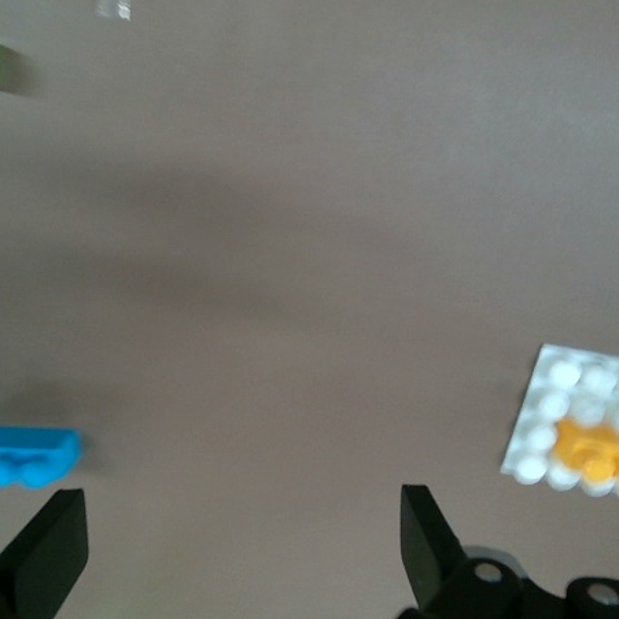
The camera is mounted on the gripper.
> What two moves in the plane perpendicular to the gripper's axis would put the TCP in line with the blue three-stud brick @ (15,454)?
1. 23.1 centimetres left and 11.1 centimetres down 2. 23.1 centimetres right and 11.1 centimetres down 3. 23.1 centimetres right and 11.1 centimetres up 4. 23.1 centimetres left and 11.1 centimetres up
1. 23.1 centimetres left and 11.1 centimetres down
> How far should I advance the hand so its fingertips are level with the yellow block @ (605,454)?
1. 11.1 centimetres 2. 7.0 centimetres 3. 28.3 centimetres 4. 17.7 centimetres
3. 28.3 centimetres
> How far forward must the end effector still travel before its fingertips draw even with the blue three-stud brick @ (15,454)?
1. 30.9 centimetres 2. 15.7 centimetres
1. 30.9 centimetres
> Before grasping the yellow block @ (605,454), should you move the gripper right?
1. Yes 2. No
1. Yes
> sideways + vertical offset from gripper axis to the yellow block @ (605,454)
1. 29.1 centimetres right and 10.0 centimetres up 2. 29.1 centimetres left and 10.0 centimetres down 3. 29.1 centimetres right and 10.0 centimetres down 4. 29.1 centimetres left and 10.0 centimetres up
3. 29.1 centimetres right and 10.0 centimetres down
